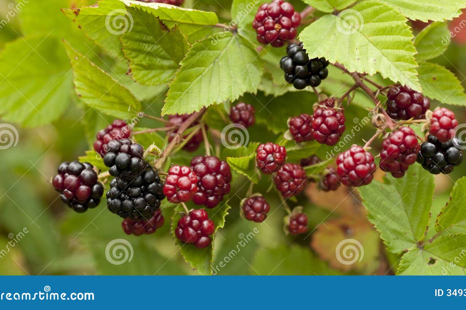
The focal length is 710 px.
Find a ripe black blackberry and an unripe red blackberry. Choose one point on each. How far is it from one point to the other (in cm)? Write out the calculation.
Ripe black blackberry: at (136, 195), depth ≈ 24.2 cm
Unripe red blackberry: at (399, 151), depth ≈ 24.0 cm
Gap across the image ≈ 9.0 cm
Depth gap = 24.2 - 24.0 = 0.2 cm
Straight-line distance = √(gap across the image² + depth gap²) = √(9.0² + 0.2²) = 9.0 cm
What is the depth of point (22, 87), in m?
0.33
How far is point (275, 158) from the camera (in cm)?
25.0
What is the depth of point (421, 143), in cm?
24.8
